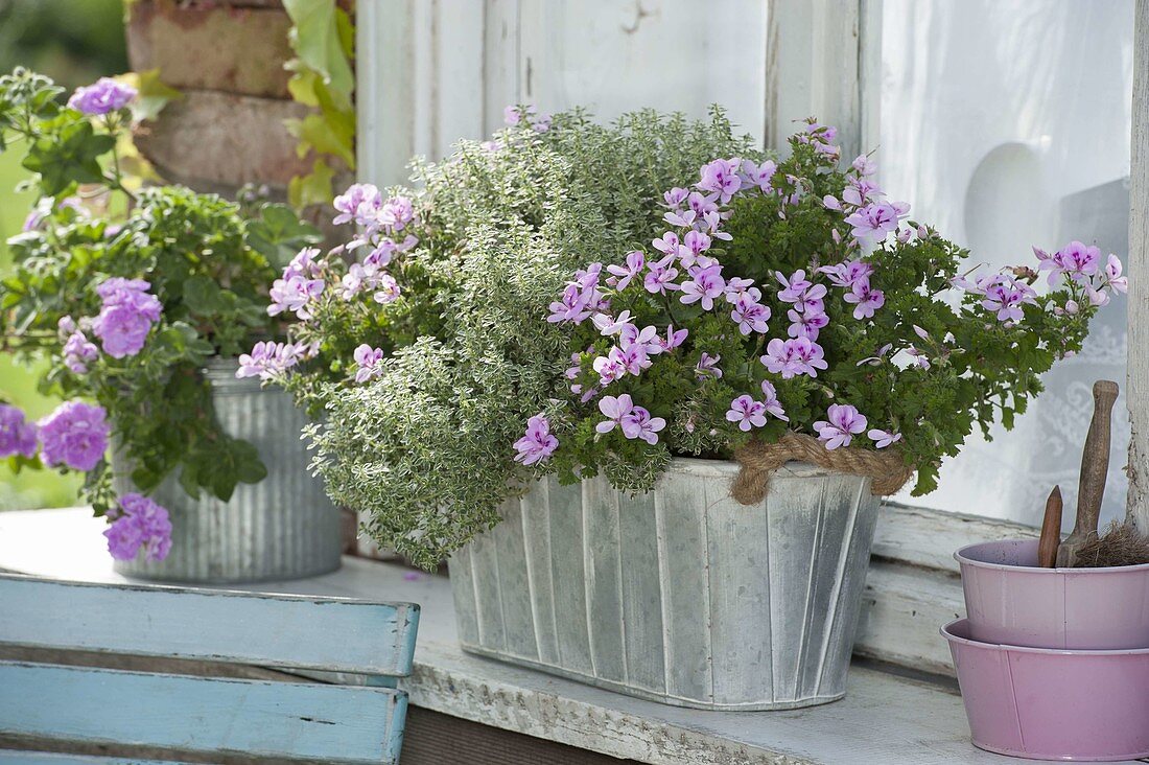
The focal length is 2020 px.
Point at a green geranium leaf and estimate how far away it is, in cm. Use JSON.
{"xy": [68, 157], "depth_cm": 197.0}
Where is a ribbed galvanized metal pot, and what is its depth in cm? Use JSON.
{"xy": [677, 586], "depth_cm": 149.3}
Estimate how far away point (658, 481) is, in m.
1.484
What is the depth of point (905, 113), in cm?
165.7
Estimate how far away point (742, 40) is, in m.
1.752
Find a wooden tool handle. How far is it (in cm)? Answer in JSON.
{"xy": [1092, 471], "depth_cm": 142.4}
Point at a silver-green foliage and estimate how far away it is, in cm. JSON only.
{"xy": [495, 316], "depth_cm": 152.3}
